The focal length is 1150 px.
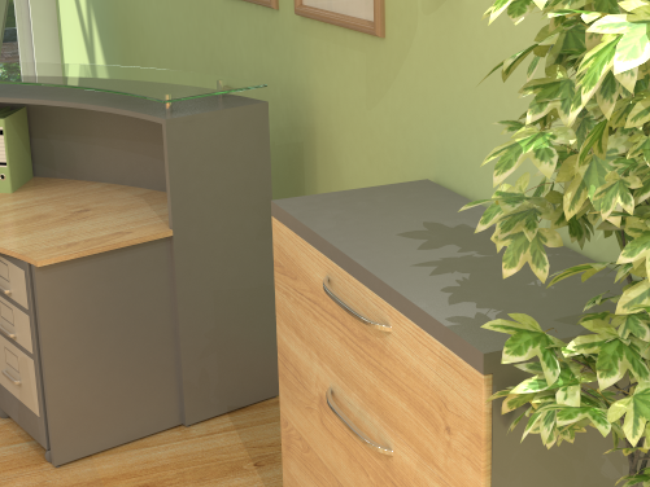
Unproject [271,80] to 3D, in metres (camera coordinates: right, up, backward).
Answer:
(-0.20, 0.62, -4.36)

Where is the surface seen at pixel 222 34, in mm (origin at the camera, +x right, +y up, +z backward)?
(-437, 893, -4860)

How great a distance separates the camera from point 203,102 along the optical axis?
3.83m

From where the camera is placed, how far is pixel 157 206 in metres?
3.98

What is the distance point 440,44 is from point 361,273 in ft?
2.71

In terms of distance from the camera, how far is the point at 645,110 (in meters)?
1.40

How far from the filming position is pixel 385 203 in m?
2.98

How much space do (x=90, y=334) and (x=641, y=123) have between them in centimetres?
254

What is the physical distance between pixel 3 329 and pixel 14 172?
29.1 inches

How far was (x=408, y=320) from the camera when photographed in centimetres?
234

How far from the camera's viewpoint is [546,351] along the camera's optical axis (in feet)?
5.87

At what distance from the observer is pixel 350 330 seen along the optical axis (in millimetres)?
2638

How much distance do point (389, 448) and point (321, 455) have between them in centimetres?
47

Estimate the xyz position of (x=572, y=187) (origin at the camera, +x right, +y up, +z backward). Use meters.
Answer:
(0.36, 0.08, -1.68)

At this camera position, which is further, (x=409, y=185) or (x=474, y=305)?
(x=409, y=185)

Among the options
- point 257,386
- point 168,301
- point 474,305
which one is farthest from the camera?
point 257,386

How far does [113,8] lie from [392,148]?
3.90 m

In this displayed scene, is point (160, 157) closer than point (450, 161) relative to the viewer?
No

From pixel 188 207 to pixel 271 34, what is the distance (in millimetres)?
903

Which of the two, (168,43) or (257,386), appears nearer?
(257,386)

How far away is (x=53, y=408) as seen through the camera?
3.62 meters

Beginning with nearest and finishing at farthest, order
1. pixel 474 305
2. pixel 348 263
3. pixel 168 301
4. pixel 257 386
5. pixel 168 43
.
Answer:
pixel 474 305
pixel 348 263
pixel 168 301
pixel 257 386
pixel 168 43

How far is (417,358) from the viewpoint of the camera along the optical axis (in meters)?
2.32
